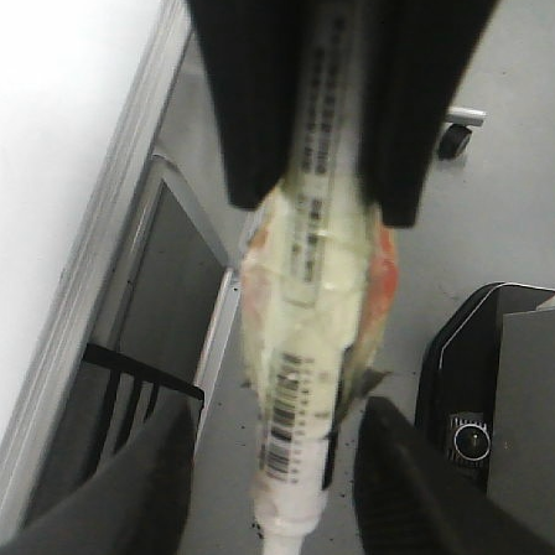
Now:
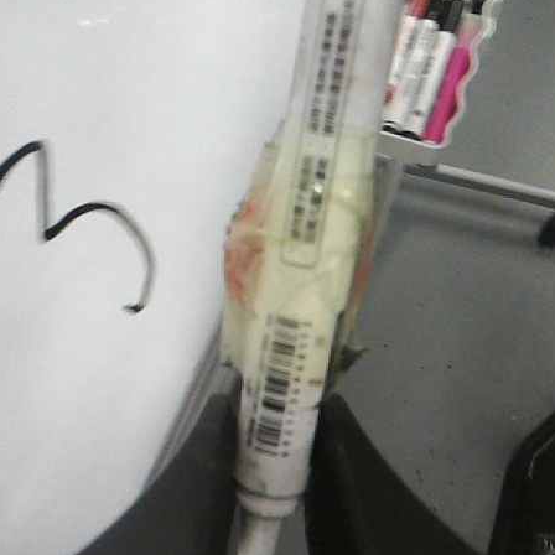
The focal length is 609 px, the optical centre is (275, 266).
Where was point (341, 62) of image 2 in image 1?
moved
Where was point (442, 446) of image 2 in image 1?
hidden
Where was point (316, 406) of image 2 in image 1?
on the gripper
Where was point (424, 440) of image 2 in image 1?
hidden
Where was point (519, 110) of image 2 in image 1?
hidden
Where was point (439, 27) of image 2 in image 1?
out of view
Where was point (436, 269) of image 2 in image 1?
hidden
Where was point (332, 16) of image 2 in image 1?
moved
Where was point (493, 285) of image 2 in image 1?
hidden
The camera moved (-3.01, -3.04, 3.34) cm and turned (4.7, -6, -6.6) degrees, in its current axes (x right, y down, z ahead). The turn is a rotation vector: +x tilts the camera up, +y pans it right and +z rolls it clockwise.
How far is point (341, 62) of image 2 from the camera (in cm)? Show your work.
Match in image 1: it moved, so can't triangulate
Depth by eye ≈ 9.0 cm
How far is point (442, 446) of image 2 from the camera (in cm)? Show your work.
Match in image 1: hidden, so can't triangulate
Depth by eye ≈ 102.2 cm
